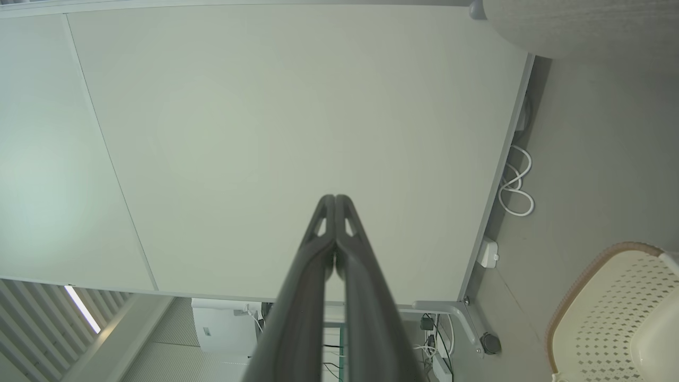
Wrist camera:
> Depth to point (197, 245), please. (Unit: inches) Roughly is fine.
around 36 inches
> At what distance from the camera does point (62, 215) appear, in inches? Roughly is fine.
around 34 inches
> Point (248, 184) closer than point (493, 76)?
no
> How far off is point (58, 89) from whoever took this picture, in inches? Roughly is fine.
around 27 inches
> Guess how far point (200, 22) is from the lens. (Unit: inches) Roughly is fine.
around 24 inches
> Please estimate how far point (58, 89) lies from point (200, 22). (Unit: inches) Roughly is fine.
around 18 inches
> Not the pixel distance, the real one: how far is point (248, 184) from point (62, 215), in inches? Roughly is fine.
around 28 inches
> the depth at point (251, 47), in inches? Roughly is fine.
around 25 inches
